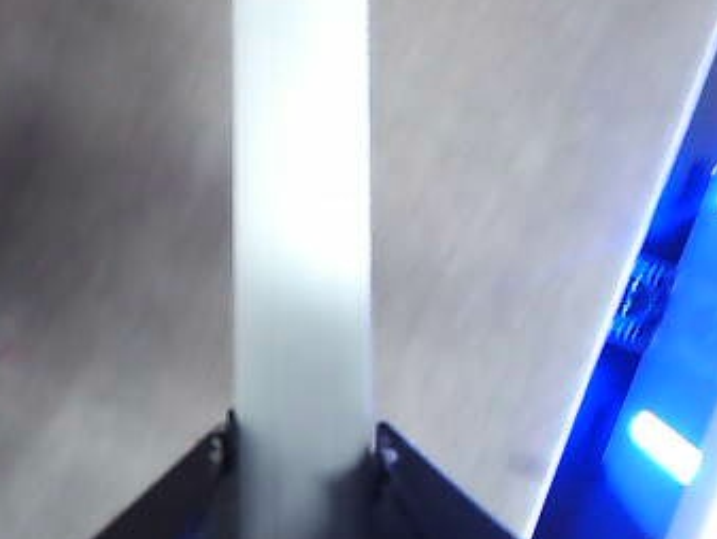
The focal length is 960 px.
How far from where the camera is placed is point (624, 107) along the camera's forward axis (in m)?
0.253

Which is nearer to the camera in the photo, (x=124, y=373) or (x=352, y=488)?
(x=352, y=488)

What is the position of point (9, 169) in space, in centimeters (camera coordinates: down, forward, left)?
(-2.7, 25.4, 9.4)

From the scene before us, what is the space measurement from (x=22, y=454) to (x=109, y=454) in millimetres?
23

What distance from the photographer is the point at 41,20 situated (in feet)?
0.836

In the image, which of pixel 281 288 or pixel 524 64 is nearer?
pixel 281 288

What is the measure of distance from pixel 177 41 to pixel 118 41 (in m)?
0.016

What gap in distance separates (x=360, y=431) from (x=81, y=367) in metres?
0.155

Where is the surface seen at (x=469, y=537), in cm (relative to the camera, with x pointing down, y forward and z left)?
(2.7, 9.8, -1.1)

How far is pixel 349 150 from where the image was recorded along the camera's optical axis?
0.382 feet

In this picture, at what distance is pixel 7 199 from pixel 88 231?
2.4 cm

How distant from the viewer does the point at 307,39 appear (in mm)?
116

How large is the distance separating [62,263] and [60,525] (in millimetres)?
69

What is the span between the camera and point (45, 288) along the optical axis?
10.00 inches

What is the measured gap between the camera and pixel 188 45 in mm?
254

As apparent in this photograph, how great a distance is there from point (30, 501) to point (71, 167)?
90 mm

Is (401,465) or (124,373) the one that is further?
(124,373)

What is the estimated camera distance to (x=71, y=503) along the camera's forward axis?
0.831 ft

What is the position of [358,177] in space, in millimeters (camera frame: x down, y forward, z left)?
(-11, 116, 0)

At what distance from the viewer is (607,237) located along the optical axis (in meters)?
0.253

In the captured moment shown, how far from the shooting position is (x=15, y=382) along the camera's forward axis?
25.4 centimetres
